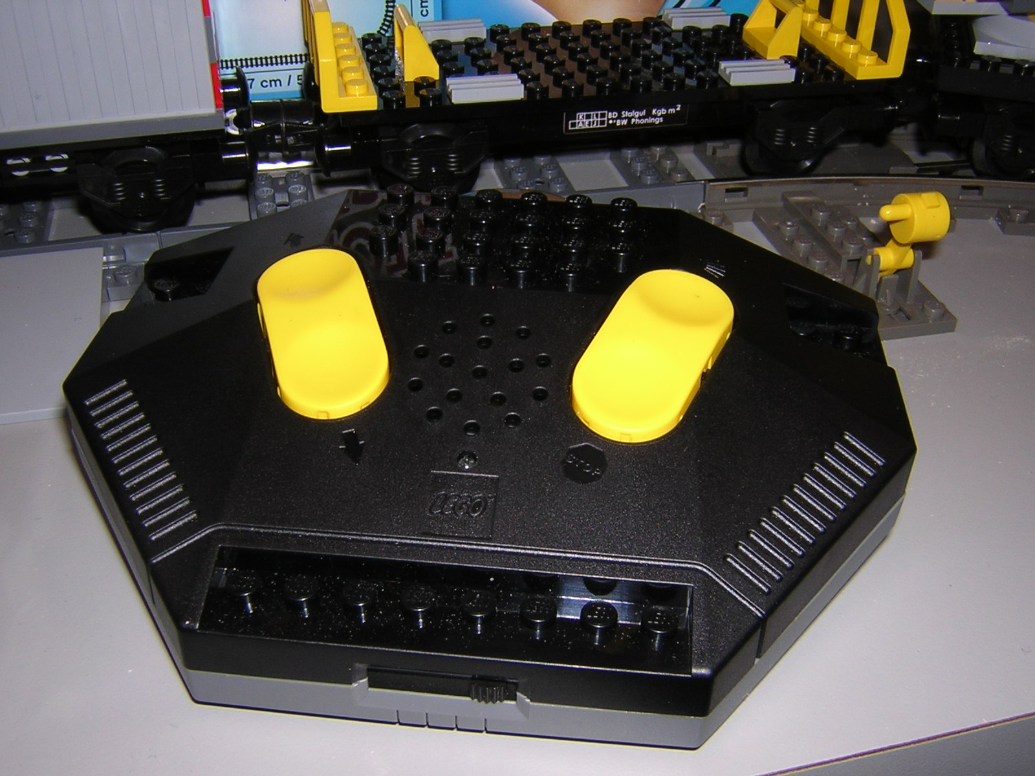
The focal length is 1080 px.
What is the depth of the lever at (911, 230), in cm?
22.4
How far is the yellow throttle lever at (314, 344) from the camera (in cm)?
16.8
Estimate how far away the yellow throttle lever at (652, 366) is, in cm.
16.5
